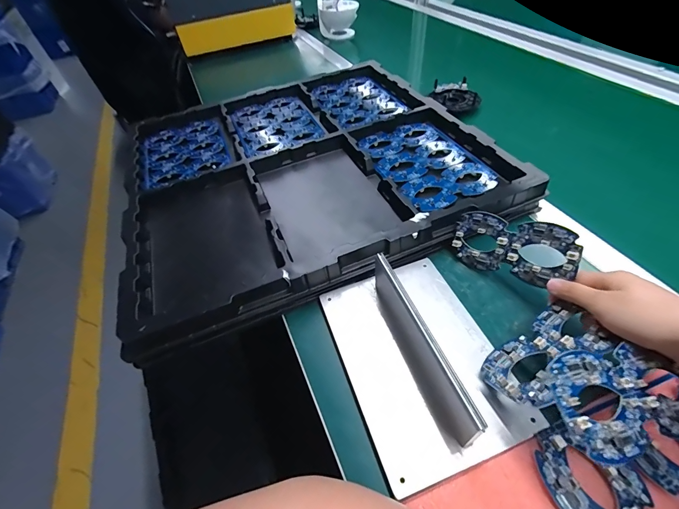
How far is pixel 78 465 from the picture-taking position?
3.126 feet

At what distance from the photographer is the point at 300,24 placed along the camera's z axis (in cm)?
110.4

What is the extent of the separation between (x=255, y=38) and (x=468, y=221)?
93.9 cm

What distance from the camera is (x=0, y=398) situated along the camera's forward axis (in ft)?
4.14

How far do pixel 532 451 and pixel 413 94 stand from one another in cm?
57.0

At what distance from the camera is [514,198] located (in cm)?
40.9

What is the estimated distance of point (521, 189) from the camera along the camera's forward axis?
1.339ft

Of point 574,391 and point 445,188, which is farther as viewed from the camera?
point 445,188

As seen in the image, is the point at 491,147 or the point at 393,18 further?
the point at 393,18

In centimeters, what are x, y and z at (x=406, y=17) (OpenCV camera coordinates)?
(23.0, -81.6, 112.3)

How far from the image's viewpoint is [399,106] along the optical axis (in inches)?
24.15

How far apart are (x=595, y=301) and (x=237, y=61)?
1.05 metres

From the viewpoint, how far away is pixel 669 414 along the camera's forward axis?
22.6cm

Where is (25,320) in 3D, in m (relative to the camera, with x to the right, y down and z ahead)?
(-1.348, 0.285, 1.403)

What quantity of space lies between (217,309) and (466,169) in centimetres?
38.3

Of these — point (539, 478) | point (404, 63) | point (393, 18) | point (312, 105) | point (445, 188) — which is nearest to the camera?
point (539, 478)

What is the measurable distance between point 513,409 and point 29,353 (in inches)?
72.02

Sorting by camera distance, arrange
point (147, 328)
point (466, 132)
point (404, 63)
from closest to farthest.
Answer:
point (147, 328)
point (466, 132)
point (404, 63)

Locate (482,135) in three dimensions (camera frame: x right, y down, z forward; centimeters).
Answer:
(21.4, -17.7, 48.8)

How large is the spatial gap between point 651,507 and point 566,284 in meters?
0.17

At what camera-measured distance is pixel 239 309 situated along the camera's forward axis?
34.8 cm

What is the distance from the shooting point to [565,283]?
12.10 inches

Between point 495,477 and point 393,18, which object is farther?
point 393,18
